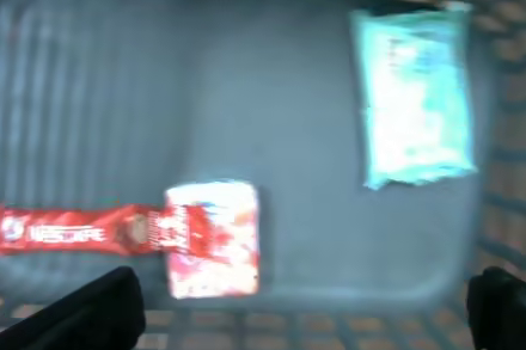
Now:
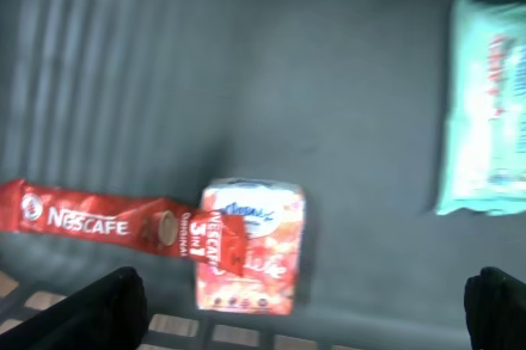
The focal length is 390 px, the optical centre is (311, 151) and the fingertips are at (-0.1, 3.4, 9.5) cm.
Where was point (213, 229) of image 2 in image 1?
[179, 222]
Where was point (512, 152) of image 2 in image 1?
[419, 128]
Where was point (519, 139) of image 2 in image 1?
[423, 117]
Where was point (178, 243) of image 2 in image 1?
[150, 238]
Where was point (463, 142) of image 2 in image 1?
[379, 126]
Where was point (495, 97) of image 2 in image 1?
[397, 87]
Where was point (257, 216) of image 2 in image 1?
[217, 207]
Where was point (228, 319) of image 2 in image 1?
[203, 306]
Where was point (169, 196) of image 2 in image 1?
[137, 202]
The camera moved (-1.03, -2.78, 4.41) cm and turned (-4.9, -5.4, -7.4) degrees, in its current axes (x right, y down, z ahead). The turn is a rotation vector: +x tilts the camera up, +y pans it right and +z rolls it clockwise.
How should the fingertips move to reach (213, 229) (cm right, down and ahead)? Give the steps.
Same point in image 1: (179, 222)
Lens distortion: small
Corrected for the turn = (179, 222) rotated by (4.9, 5.4, 7.4) degrees = (214, 172)
Shift in y = 172 - 229 = -57 px
Pixels from centre = 172 - 151 = 21 px
Depth = (focal length × move down - pixels from centre × move ahead) / shift = (390 × (-2.78) - 21 × 4.41) / (-57) = (-1084.2 - 92.61) / (-57) = -1176.81 / (-57) = 20.6 cm
Right of the camera = (x - centre x) × depth / focal length = (213 - 311) × 20.6 / 390 = -5.2 cm
Down from the camera = (y - centre y) × depth / focal length = (229 - 151) × 20.6 / 390 = 4.1 cm
From the fingertips = (right, down, depth) - fingertips = (-5.2, 4.1, 20.6) - (-0.1, 3.4, 9.5) = (-5.1, 0.7, 11.1) cm
Between the fingers? no
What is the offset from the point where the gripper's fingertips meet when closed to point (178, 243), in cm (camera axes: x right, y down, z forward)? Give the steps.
Same point in image 1: (150, 238)
Lens distortion: small
Corrected for the turn = (150, 238) rotated by (4.9, 5.4, 7.4) degrees = (186, 183)
Shift in y = 183 - 243 = -60 px
Pixels from centre = 183 - 151 = 32 px
Depth = (focal length × move down - pixels from centre × move ahead) / shift = (390 × (-2.78) - 32 × 4.41) / (-60) = (-1084.2 - 141.12) / (-60) = -1225.32 / (-60) = 20.4 cm
Right of the camera = (x - centre x) × depth / focal length = (178 - 311) × 20.4 / 390 = -7.0 cm
Down from the camera = (y - centre y) × depth / focal length = (243 - 151) × 20.4 / 390 = 4.8 cm
From the fingertips = (right, down, depth) - fingertips = (-7.0, 4.8, 20.4) - (-0.1, 3.4, 9.5) = (-6.9, 1.4, 10.9) cm
Between the fingers? no
